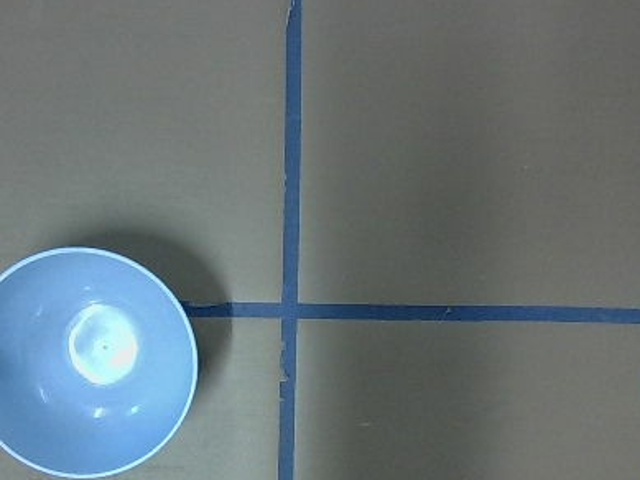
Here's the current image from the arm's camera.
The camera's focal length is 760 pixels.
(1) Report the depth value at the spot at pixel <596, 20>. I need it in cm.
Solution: I'd say 48.3 centimeters.
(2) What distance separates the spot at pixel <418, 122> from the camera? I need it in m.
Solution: Close to 0.484 meters.
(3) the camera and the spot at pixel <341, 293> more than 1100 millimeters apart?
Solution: no
